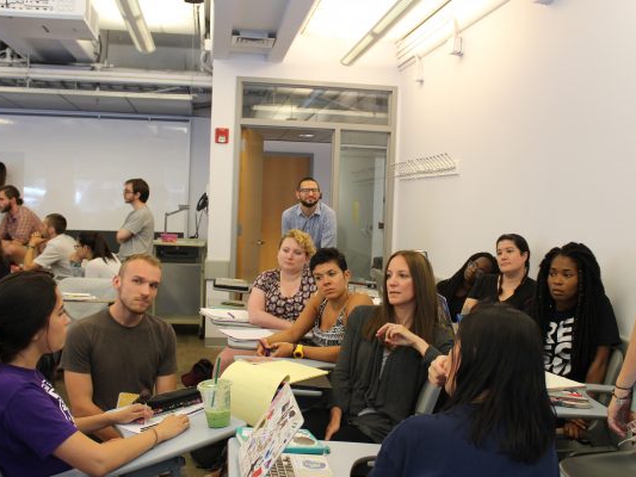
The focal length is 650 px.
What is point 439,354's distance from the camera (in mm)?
2436

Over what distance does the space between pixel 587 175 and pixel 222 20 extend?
3168mm

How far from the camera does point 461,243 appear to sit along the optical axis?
5116 mm

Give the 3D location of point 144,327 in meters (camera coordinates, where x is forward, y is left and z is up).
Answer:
(2.65, 0.69, -0.36)

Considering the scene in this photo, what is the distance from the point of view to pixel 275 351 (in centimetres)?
317

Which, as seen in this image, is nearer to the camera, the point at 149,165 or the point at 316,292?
the point at 316,292

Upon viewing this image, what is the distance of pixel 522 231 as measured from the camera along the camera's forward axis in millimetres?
4165

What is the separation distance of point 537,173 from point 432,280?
166 cm

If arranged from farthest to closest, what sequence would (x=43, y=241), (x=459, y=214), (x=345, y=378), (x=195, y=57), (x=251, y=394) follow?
(x=195, y=57)
(x=43, y=241)
(x=459, y=214)
(x=345, y=378)
(x=251, y=394)

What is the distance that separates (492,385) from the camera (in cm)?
136

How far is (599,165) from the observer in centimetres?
334

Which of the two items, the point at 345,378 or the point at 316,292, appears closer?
the point at 345,378

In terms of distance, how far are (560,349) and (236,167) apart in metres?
4.29

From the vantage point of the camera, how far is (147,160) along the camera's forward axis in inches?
331

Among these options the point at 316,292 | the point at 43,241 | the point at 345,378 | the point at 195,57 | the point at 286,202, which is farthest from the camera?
the point at 286,202

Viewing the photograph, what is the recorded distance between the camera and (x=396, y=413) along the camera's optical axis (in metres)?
2.51

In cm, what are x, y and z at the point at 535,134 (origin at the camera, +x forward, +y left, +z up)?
(402, -136, 65)

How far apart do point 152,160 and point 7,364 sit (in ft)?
22.5

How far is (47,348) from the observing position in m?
1.87

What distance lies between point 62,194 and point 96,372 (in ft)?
21.0

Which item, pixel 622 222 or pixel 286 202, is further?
pixel 286 202

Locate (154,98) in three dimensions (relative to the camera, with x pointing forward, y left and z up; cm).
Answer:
(717, 177, 153)

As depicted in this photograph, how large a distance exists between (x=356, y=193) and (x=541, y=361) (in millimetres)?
5759
